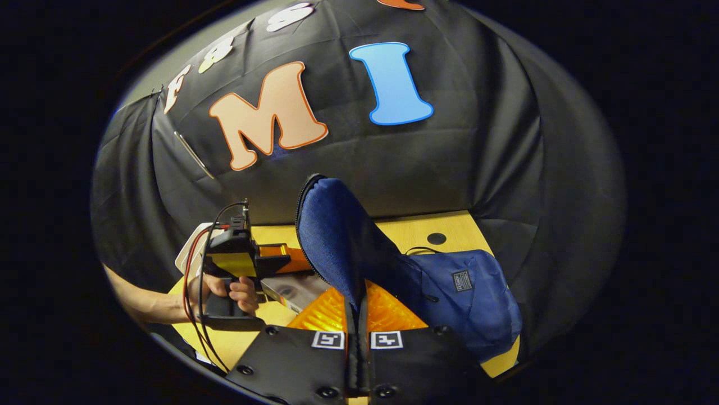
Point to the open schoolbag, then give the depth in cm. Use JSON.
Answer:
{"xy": [460, 293], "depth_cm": 24.4}

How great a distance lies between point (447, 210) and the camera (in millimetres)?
530

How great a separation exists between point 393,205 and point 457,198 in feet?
0.670

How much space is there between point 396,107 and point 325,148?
0.745ft

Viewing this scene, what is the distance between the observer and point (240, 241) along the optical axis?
0.557 ft

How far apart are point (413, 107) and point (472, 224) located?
0.408 metres

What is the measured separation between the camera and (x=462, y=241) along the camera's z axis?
424 mm

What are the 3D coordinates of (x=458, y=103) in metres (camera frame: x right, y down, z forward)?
(0.249, -0.297, 0.333)

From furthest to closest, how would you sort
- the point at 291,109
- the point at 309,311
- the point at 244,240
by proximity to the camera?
the point at 291,109 > the point at 244,240 > the point at 309,311

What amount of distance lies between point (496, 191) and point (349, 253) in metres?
0.546

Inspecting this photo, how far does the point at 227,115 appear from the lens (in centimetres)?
40.5

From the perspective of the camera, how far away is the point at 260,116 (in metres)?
0.413

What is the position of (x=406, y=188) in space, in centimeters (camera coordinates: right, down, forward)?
(13.5, -6.3, 50.5)

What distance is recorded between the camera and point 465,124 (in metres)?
0.361

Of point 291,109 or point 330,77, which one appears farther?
point 291,109

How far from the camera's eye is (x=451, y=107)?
0.343 meters

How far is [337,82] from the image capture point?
354 millimetres

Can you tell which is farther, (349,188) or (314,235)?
(349,188)
